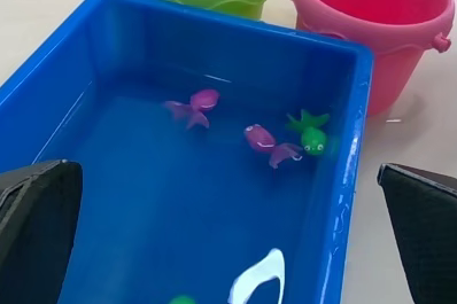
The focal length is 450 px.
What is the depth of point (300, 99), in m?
0.30
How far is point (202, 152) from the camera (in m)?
0.30
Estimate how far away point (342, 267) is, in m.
0.18
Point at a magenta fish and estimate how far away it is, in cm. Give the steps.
Position in the image: (203, 100)
Edge pixels: (168, 108), (212, 108)
Size in pixels = 212 - 168 = 44 px
True size ~ 3.2 cm
Distance from the camera = focal length * true size / size in pixels = 450 * 3.2 / 44 = 32.7 cm
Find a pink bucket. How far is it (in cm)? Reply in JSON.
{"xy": [379, 1], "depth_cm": 35.6}
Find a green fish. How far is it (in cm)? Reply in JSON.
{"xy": [314, 139], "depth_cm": 28.1}
